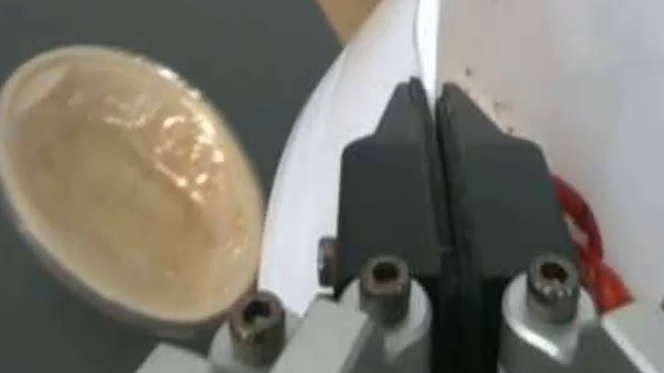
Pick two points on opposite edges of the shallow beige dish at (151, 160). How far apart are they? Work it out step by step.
Actual span: about 15.8 cm
Edge pixels: (49, 263), (210, 102)
Span in pixels = sqrt((210 - 49)^2 + (263 - 102)^2) = 228 px
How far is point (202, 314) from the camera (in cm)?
41.3
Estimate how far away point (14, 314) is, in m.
0.440
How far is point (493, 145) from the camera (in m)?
0.114
